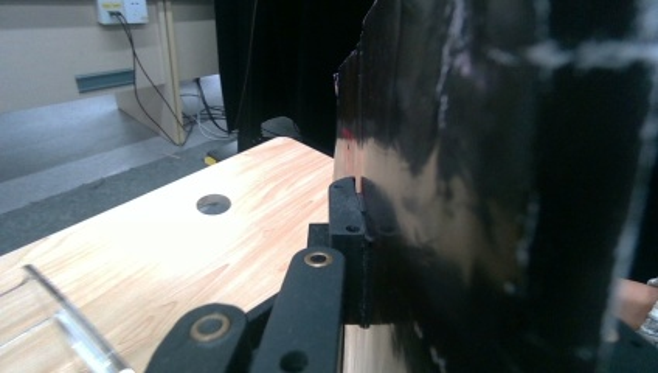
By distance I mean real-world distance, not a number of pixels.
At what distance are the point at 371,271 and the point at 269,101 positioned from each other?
65.60 inches

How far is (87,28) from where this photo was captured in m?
1.196

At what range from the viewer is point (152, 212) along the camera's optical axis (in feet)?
1.536

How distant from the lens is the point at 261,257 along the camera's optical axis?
0.431m

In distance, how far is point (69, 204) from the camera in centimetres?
126.2

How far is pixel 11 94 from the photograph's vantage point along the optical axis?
1118mm

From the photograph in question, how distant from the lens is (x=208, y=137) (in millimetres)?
1828

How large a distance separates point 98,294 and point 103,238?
0.088 metres

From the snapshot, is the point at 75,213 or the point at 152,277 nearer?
the point at 152,277

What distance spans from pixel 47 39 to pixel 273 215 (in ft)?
3.921

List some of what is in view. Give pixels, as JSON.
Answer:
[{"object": "magazine", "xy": [497, 193]}]

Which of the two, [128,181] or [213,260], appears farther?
[128,181]

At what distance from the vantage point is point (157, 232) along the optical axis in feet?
1.442

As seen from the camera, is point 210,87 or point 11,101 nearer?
point 11,101

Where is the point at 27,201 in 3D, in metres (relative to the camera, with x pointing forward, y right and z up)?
(1.243, -1.125, -0.054)

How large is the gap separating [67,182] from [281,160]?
1222 mm

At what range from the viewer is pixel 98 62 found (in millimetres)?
1272

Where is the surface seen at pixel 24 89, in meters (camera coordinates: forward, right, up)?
(1.139, -1.040, 0.331)
